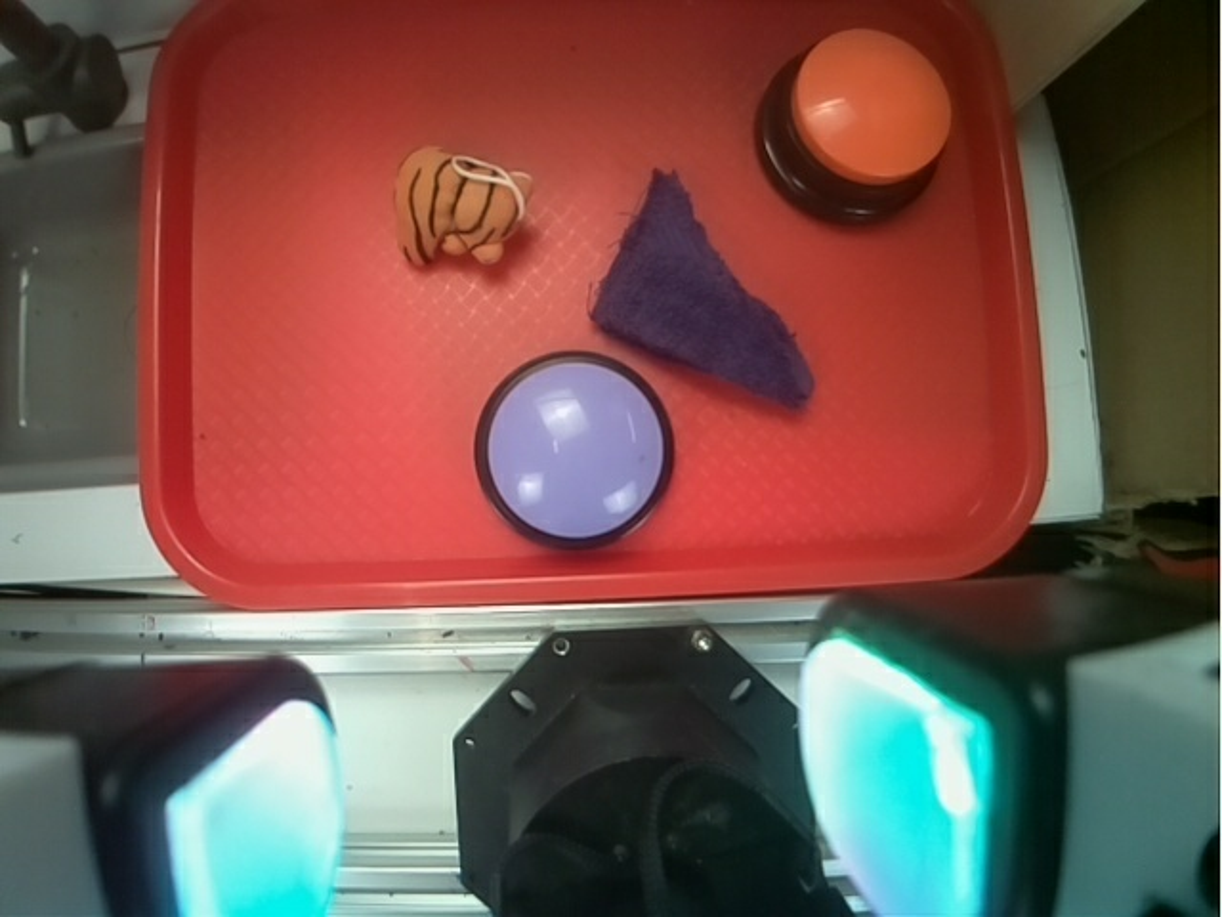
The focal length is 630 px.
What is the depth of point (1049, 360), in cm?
29.5
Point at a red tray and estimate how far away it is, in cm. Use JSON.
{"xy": [230, 518], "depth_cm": 29.3}
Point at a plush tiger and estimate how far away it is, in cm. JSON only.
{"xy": [461, 201], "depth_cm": 27.2}
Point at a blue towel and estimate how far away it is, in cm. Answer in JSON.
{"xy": [699, 298], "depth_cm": 28.4}
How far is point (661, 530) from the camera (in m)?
0.291
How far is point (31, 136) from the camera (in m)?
0.310
